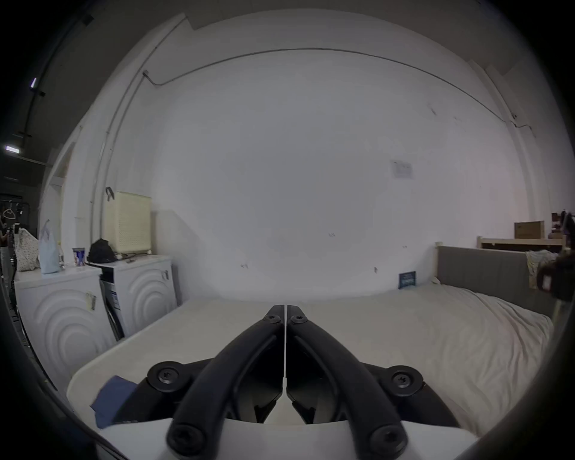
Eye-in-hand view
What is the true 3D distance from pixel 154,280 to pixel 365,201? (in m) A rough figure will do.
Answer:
1.6 m
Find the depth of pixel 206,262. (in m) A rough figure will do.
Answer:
1.2 m
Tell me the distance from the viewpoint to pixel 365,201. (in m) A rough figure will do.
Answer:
1.2 m
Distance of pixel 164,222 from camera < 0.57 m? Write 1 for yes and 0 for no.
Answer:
0
